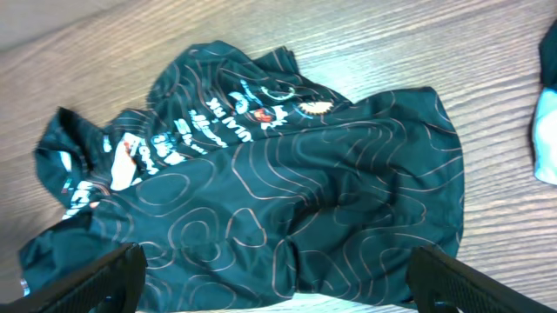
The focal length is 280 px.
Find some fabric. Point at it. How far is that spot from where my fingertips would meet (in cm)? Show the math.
Where the fingertips would meet: pixel (275, 259), depth ≈ 9.5 cm
Fabric: pixel (277, 186), depth ≈ 33.0 cm
Ahead = object depth − fingertip depth = 33.0 − 9.5 = 23.5 cm
Right of the fingertips ≈ 0.2 cm
Down from the fingertips ≈ 0.1 cm
Total distance = √(ahead² + right² + down²) = √(23.5² + 0.2² + 0.1²) = 23.5 cm
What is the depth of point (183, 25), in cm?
37.7
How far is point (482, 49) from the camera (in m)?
0.306
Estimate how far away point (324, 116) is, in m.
0.305
